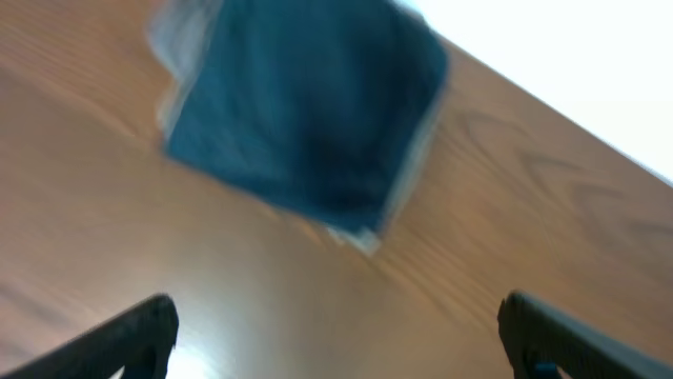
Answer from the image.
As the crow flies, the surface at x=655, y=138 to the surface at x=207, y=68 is 577 mm.
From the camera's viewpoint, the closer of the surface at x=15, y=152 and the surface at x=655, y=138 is the surface at x=15, y=152.
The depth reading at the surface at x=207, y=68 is 318 mm.
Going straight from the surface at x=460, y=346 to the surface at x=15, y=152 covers 549 mm.
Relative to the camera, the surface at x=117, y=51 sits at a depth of 401 mm.
